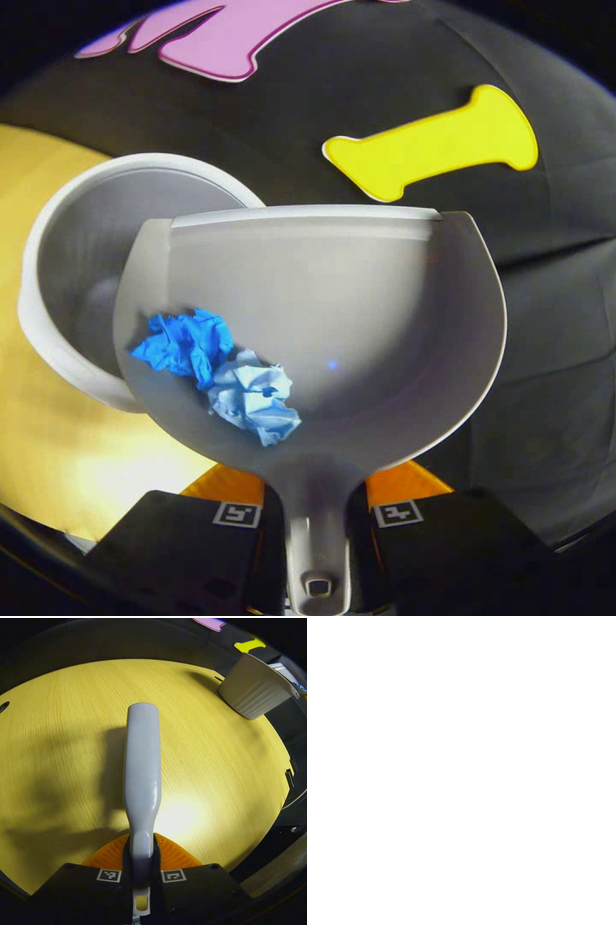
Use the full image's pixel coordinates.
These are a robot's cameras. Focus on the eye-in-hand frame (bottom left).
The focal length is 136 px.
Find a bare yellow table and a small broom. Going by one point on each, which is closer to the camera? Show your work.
Bare yellow table: pixel (40, 767), depth ≈ 15.8 cm
Small broom: pixel (142, 771), depth ≈ 10.2 cm
Depths: 10.2 < 15.8
Closer to the camera: small broom
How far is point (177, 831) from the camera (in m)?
0.171
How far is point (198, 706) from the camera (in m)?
0.251
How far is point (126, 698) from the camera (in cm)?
21.9
